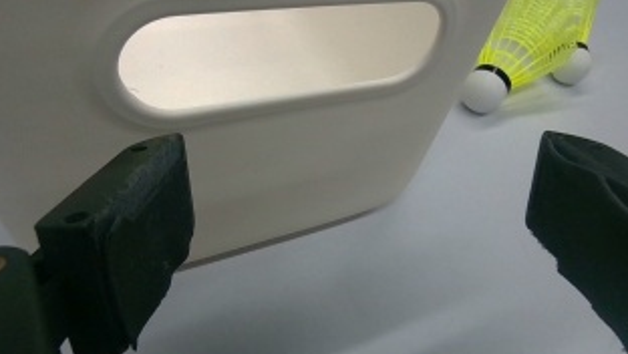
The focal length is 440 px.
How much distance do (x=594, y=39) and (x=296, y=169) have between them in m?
0.370

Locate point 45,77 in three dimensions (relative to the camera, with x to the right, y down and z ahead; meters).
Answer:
(-0.054, -0.020, 0.089)

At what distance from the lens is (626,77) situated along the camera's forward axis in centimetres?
34.1

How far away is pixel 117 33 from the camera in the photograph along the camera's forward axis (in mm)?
87

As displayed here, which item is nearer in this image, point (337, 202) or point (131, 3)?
point (131, 3)

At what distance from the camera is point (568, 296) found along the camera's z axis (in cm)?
18.7

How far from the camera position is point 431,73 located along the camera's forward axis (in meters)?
0.139

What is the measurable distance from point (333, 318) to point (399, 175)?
67mm

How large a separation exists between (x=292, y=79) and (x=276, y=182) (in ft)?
0.397

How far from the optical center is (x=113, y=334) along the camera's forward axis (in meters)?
0.071

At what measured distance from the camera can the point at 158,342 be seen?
0.153 m

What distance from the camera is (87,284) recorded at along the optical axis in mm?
68

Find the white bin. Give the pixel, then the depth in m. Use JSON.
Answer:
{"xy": [236, 85], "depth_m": 0.248}

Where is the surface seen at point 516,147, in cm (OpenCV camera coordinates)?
(12.0, -1.7, 25.3)

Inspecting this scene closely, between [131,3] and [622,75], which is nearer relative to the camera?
[131,3]

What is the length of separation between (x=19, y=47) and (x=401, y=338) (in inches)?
5.81

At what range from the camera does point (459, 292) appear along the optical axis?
181mm

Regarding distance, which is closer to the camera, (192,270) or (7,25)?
(7,25)
